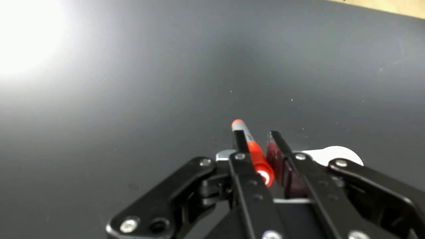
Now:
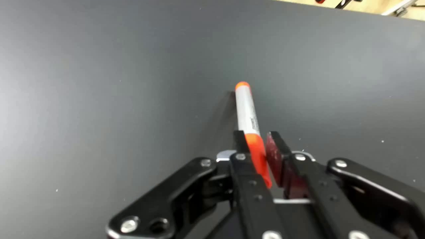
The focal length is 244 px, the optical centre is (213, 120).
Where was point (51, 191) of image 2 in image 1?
[102, 80]
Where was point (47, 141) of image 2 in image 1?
[103, 58]
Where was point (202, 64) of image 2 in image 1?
[185, 31]
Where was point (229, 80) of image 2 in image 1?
[198, 43]
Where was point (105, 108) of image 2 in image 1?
[129, 47]
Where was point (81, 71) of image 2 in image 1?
[121, 26]
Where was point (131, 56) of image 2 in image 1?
[147, 20]
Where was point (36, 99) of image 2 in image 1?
[100, 38]
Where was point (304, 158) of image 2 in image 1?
on the gripper
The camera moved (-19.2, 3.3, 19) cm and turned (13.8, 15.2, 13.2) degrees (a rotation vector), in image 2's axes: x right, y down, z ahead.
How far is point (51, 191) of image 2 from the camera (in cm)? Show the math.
Same point in image 1: (102, 80)
Lens distortion: small
Corrected for the turn = (102, 80) rotated by (-13.8, -15.2, -13.2) degrees = (10, 177)
Disparity in x = 10 - 51 = -41 px
Pixels from centre = 10 - 213 = -203 px
Depth = (focal length * move right - pixels from centre * move ahead) / disparity = (244 * (-19.2) - (-203) * 19) / (-41) = (-4684.8 - (-3857)) / (-41) = -827.8 / (-41) = 20.2 cm
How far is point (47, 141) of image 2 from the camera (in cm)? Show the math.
Same point in image 1: (103, 58)
Lens distortion: small
Corrected for the turn = (103, 58) rotated by (-13.8, -15.2, -13.2) degrees = (9, 151)
Disparity in x = 9 - 47 = -38 px
Pixels from centre = 9 - 213 = -204 px
Depth = (focal length * move right - pixels from centre * move ahead) / disparity = (244 * (-19.2) - (-204) * 19) / (-38) = (-4684.8 - (-3876)) / (-38) = -808.8 / (-38) = 21.3 cm
